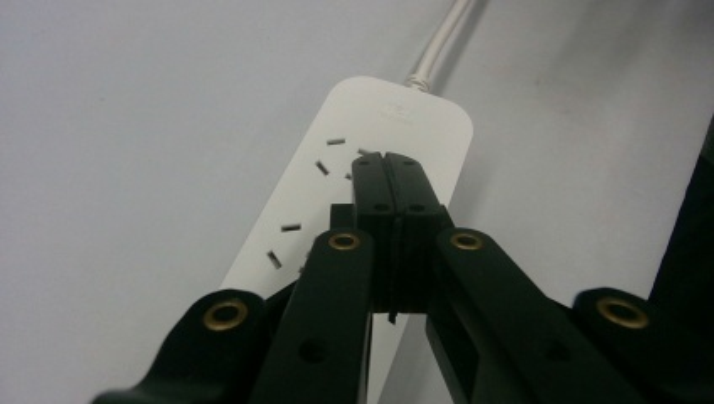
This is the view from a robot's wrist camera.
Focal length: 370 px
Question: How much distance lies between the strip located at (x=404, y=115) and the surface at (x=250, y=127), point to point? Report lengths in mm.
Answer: 89 millimeters

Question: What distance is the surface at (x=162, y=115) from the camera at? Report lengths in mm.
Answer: 208 millimeters

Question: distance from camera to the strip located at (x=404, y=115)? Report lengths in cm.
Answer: 16.3 centimeters

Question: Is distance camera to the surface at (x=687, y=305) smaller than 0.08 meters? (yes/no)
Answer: no

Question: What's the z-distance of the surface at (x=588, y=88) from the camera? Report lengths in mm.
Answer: 203 millimeters

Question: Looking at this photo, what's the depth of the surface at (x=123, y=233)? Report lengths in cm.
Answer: 17.9 centimeters

